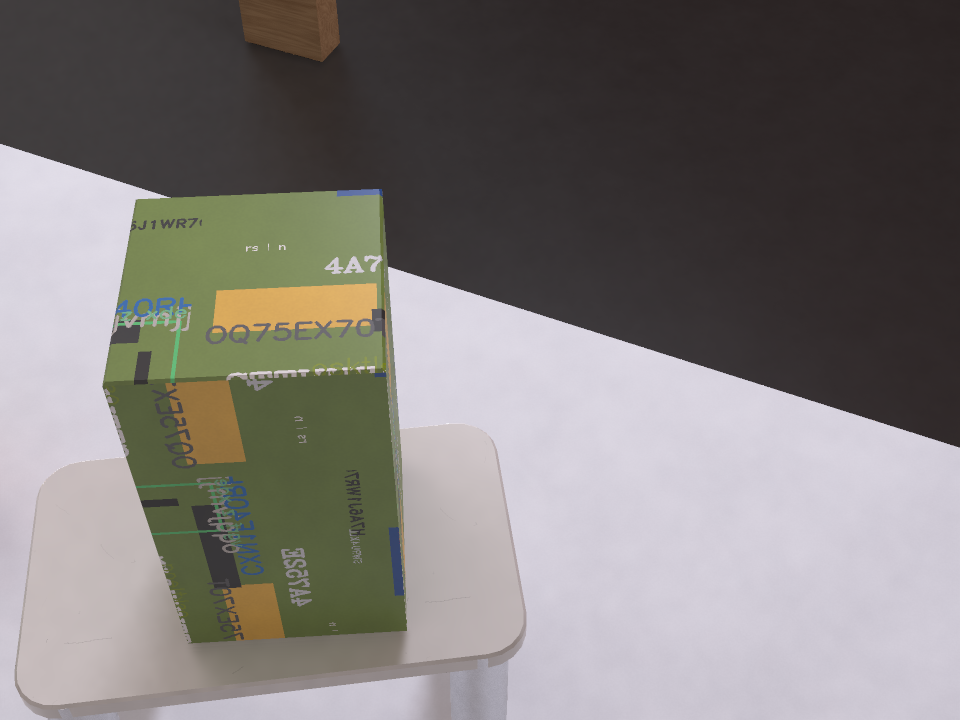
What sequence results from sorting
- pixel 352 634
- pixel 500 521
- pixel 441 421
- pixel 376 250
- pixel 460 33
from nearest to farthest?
pixel 376 250 < pixel 352 634 < pixel 500 521 < pixel 441 421 < pixel 460 33

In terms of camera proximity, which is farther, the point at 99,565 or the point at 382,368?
the point at 99,565

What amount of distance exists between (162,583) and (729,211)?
1.642 meters

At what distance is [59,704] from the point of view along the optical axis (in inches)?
15.40

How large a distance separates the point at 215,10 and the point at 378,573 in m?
2.129

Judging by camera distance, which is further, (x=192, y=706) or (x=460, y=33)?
(x=460, y=33)

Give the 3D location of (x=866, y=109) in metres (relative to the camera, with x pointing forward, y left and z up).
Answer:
(2.134, -0.652, 0.422)

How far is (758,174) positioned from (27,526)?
161.4 cm

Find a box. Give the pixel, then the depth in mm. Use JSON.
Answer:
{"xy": [264, 411], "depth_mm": 323}

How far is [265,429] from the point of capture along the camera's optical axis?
329 mm

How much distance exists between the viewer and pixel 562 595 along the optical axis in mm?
566

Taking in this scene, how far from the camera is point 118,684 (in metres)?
0.396

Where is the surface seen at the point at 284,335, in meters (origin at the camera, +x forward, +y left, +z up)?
(0.323, 0.050, 0.006)

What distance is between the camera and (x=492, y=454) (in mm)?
457

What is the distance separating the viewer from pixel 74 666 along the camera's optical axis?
40.0 centimetres

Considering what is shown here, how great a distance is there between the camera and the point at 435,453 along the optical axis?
458mm

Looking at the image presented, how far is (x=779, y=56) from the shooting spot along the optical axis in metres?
2.238

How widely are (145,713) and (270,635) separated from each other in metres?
0.155
